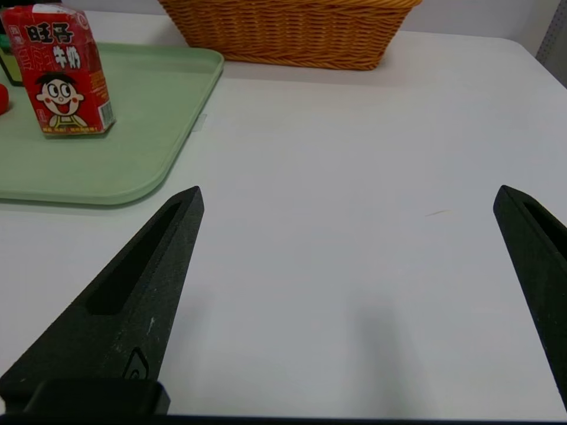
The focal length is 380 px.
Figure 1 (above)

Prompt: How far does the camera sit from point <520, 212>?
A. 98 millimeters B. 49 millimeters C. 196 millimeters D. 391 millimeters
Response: A

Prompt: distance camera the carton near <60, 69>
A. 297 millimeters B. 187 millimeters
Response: A

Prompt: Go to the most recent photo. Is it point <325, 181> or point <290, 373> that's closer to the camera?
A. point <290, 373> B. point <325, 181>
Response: A

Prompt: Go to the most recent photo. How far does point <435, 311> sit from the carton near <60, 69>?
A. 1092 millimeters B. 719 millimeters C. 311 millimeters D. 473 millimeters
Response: C

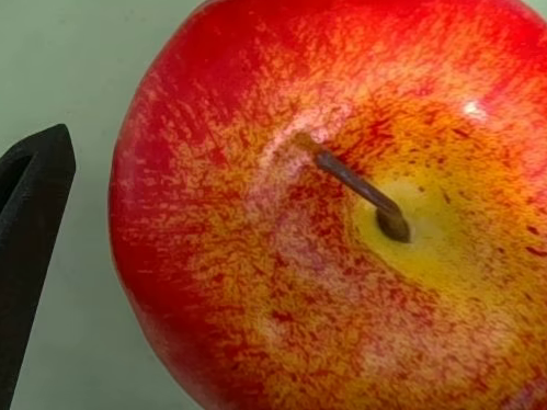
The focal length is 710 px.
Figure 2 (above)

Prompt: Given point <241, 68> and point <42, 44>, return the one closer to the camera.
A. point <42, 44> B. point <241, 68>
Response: B

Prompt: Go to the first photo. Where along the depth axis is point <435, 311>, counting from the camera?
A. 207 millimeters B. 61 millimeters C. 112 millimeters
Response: A

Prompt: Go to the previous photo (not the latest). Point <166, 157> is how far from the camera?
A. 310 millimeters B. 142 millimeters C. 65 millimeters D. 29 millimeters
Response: A

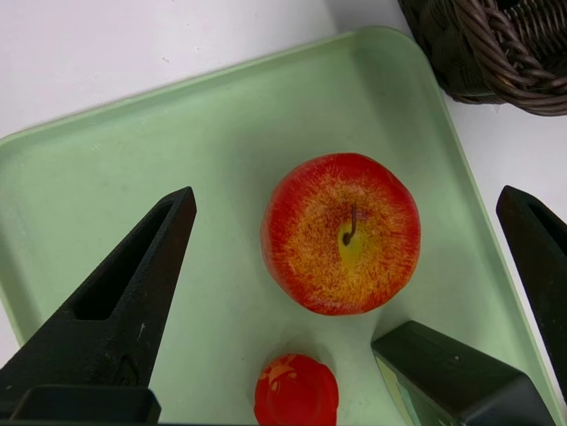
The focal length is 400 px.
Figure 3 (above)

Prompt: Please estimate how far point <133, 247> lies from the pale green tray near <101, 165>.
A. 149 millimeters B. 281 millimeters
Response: A

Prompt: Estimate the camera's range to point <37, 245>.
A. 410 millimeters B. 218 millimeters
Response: B

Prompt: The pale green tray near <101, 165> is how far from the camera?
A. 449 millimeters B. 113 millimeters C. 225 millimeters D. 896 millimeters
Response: C

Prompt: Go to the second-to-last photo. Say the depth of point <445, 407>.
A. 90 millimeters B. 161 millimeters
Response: A

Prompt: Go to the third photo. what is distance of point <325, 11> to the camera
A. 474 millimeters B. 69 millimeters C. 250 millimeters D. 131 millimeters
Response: C

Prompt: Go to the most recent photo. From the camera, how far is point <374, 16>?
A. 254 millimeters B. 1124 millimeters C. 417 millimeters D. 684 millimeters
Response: A

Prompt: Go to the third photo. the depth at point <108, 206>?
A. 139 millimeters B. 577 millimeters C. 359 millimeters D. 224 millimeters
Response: D

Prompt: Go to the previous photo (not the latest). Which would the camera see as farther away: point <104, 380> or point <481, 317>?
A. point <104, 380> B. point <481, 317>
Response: A

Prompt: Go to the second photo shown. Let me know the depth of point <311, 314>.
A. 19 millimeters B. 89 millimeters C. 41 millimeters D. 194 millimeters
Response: B

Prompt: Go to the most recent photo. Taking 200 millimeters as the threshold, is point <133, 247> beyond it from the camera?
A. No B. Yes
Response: A

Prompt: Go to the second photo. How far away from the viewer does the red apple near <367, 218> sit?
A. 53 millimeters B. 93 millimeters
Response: B

